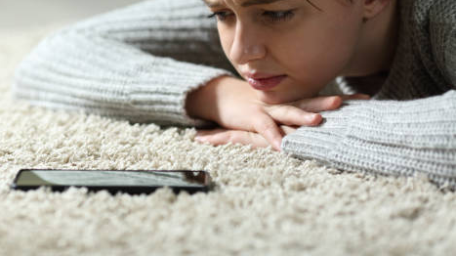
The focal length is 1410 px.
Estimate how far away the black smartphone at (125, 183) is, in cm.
122.5
